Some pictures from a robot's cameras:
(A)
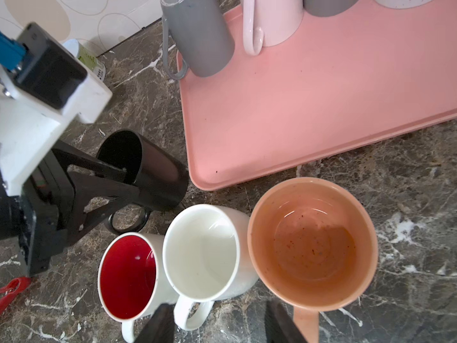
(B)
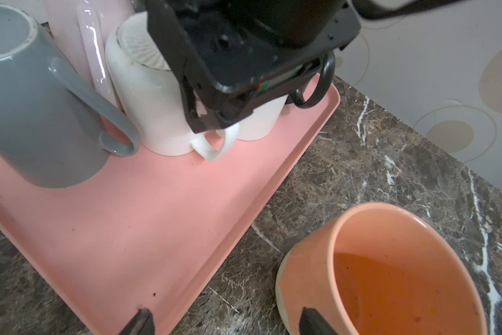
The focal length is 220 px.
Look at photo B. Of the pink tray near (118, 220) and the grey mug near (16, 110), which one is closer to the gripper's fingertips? the pink tray
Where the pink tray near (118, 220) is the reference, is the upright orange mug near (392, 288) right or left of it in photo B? right
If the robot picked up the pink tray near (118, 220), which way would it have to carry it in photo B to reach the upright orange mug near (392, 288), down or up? down
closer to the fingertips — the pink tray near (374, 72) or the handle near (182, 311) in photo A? the handle
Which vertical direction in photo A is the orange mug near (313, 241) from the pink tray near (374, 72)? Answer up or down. down
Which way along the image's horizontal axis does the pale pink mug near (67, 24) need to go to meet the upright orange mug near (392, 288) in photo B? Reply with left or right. right
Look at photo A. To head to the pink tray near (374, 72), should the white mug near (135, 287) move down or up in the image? up
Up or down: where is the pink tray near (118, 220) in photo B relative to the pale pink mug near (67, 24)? down
